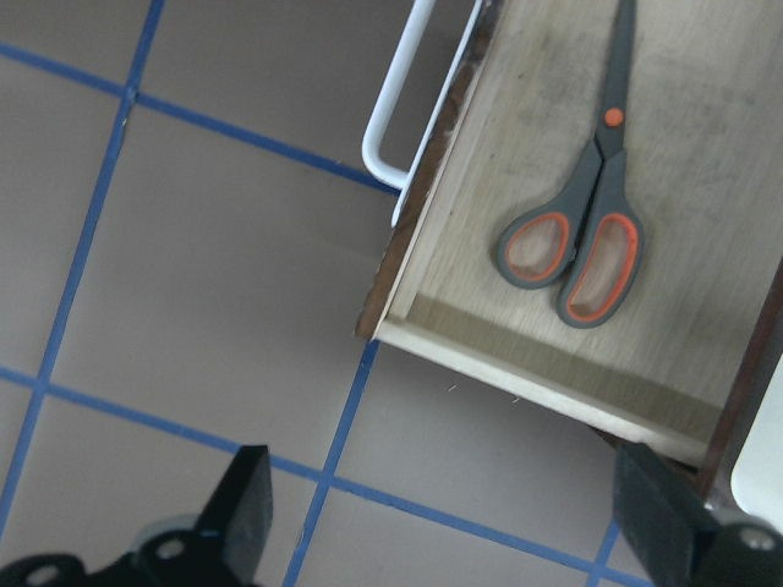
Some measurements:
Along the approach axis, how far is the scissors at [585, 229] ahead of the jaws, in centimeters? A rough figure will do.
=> Approx. 19cm.
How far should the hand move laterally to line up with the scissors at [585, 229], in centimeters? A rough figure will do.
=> 10cm to the right, approximately.
